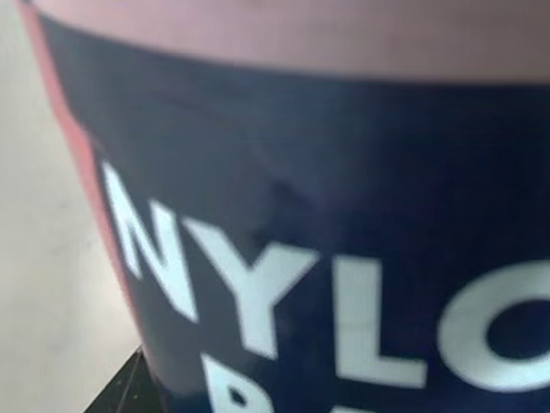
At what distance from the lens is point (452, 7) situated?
0.122 ft

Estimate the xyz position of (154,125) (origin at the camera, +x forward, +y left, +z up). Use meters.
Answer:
(0.048, 0.009, 0.006)

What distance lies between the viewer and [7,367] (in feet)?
0.41

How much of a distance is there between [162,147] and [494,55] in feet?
0.08

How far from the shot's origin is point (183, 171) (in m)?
0.05

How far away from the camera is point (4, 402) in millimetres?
122

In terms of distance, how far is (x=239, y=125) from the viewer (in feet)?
0.14

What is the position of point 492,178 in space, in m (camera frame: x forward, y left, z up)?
(0.041, -0.014, 0.002)

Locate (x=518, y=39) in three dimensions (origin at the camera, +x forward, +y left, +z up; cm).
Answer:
(3.7, -1.5, 1.0)

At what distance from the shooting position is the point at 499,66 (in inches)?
1.49

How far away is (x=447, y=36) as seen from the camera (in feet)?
0.12

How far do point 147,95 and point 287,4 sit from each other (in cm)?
1.3

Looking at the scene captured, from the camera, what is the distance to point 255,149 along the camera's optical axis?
44 mm

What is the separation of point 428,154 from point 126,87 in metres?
0.02

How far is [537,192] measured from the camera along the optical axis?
0.04m
